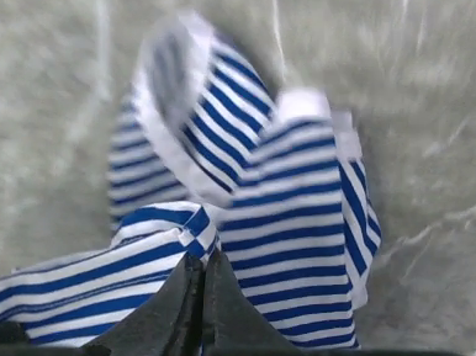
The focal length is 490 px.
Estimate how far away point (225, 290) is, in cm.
10.9
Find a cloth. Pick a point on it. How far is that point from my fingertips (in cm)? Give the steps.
Where the fingertips would meet: pixel (205, 263), depth ≈ 14.9 cm
Cloth: pixel (236, 171), depth ≈ 24.1 cm
Forward = object depth − fingertip depth = 24.1 − 14.9 = 9.2 cm
Right of the fingertips ≈ 1.2 cm
Down from the fingertips ≈ -3.4 cm
Distance = √(forward² + right² + down²) = √(9.2² + 1.2² + (-3.4)²) = 9.9 cm
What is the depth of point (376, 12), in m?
0.235
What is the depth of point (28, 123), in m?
0.322
